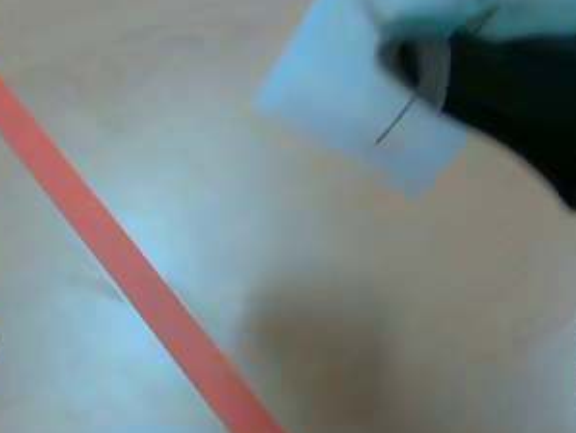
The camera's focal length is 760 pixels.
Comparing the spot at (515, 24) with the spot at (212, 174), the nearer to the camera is the spot at (515, 24).
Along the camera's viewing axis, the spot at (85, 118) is 0.398 m out.
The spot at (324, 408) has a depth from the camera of 0.329 m.
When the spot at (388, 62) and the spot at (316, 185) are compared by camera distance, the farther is the spot at (316, 185).
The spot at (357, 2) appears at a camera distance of 0.252 m.
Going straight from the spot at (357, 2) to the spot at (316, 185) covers 0.158 m.
